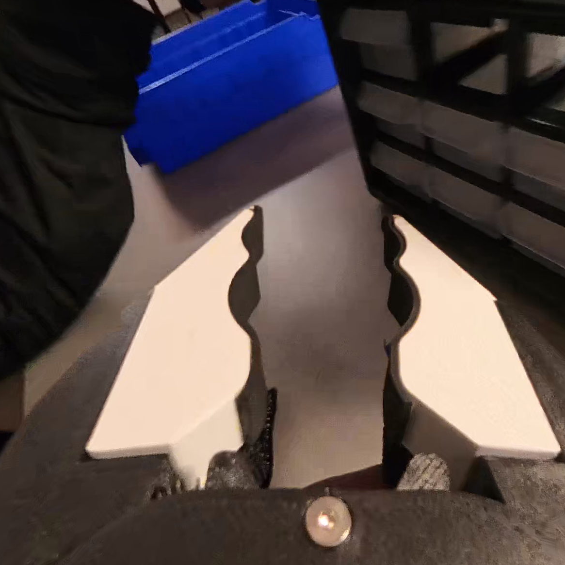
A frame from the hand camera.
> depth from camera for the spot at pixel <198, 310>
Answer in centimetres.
9.3 cm.
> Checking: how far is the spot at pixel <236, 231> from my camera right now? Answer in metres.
0.119 m.
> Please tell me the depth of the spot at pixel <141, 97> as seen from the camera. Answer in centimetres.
43.0 cm.
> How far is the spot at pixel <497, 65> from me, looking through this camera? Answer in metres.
0.194 m.
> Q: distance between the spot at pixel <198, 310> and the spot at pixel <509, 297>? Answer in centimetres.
21.3 cm.
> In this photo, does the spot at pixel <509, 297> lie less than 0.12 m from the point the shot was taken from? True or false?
False.
